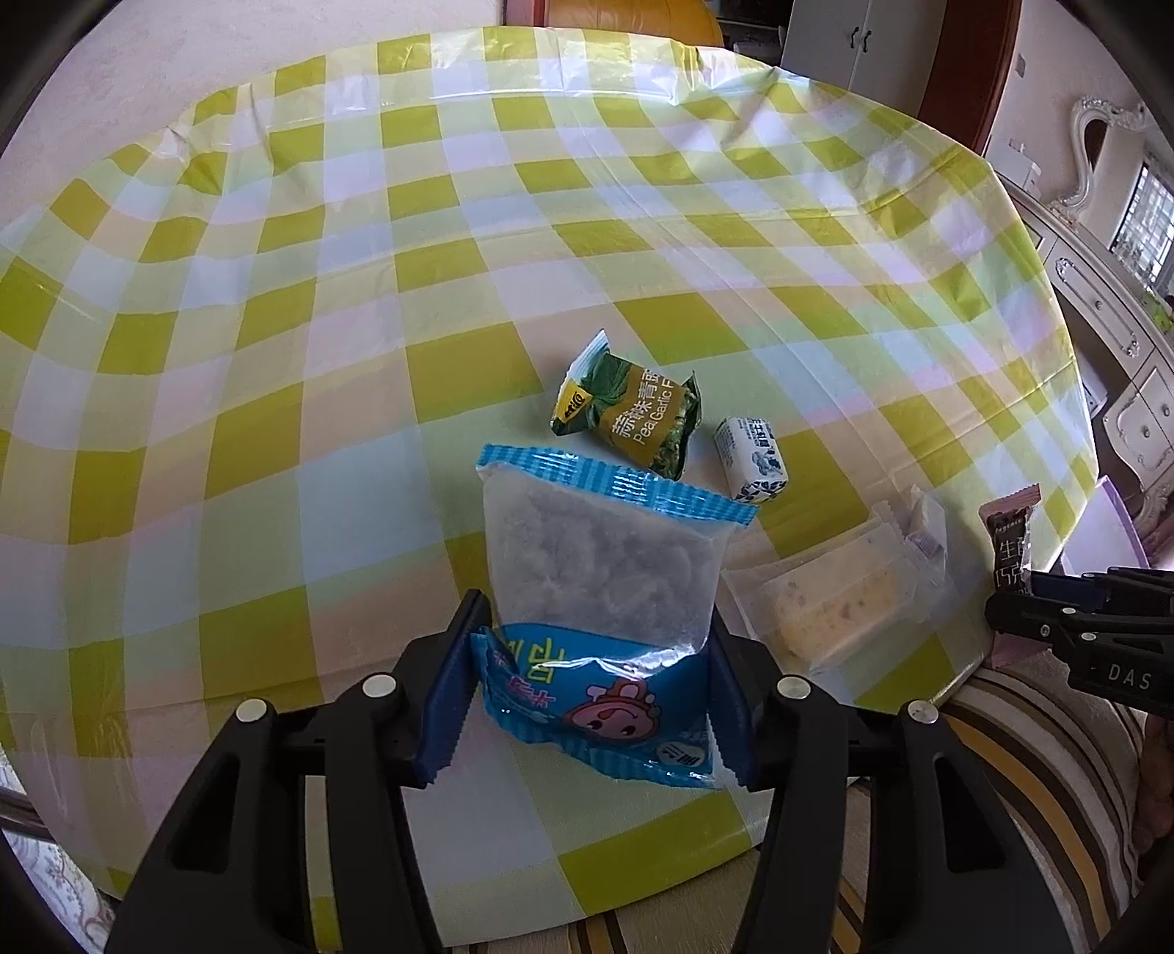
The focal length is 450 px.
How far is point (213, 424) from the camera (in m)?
0.174
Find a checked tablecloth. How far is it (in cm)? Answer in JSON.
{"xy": [367, 294], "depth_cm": 23.2}
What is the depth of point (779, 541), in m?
0.164
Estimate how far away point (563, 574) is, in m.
0.097
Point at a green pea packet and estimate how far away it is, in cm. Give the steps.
Pixel: (632, 423)
Opposite edges: (565, 376), (694, 429)
Size in pixels = √((694 - 565)² + (429 - 376)²) = 139 px
Physical size ≈ 5.5 cm
Depth = focal length · physical size / size in pixels = 450 · 5.5 / 139 = 17.8 cm
